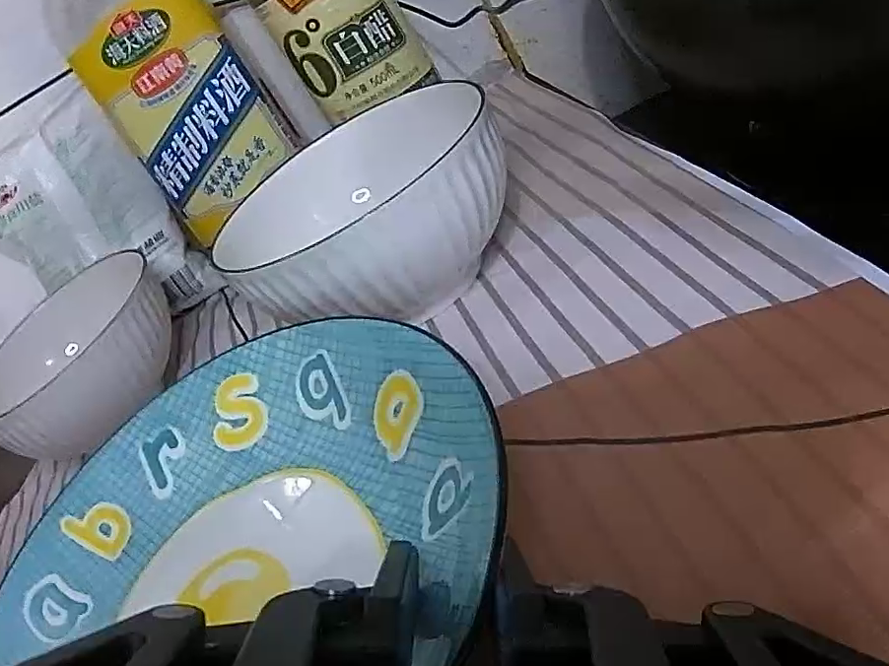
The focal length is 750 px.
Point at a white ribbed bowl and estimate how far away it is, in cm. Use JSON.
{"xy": [382, 219], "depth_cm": 22.4}
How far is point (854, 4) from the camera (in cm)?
18.1
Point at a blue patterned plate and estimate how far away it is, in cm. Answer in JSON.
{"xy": [327, 441], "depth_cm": 22.2}
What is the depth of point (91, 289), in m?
0.368
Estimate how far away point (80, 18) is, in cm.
30.0
